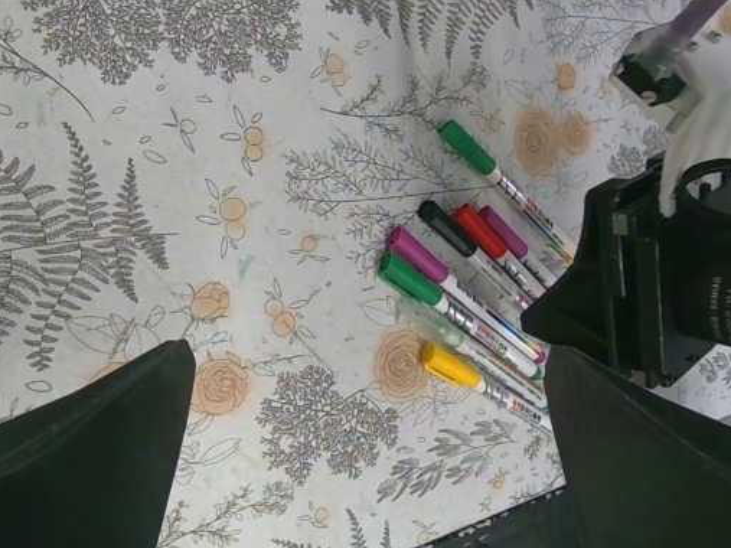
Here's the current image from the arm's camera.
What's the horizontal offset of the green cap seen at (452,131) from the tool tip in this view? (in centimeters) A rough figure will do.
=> 4 cm right
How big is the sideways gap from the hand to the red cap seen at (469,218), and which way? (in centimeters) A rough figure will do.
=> 5 cm right
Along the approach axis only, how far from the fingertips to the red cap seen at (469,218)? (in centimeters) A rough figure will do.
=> roughly 18 cm
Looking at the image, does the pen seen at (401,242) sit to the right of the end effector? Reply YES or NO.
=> YES
